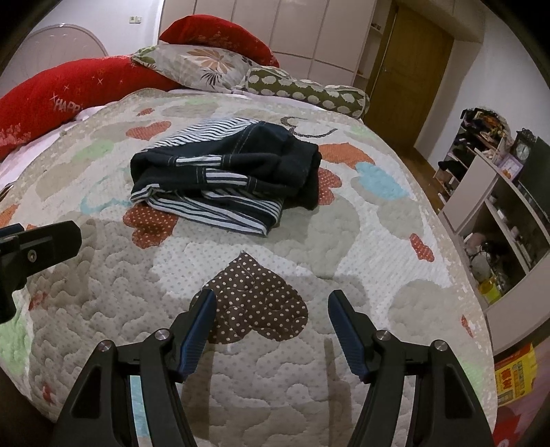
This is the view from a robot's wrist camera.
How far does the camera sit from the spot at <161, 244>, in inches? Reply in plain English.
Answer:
The photo places the spot at <161, 244> at a depth of 6.2 in.
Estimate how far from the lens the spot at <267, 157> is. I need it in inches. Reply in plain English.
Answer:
The spot at <267, 157> sits 6.9 in from the camera.
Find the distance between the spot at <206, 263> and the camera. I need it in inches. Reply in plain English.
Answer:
Relative to the camera, the spot at <206, 263> sits at a depth of 6.1 in.
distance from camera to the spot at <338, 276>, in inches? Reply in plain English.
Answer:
The estimated depth of the spot at <338, 276> from the camera is 6.6 in.
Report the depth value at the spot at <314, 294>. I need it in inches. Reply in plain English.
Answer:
From where the picture was taken, the spot at <314, 294> is about 6.0 in away.
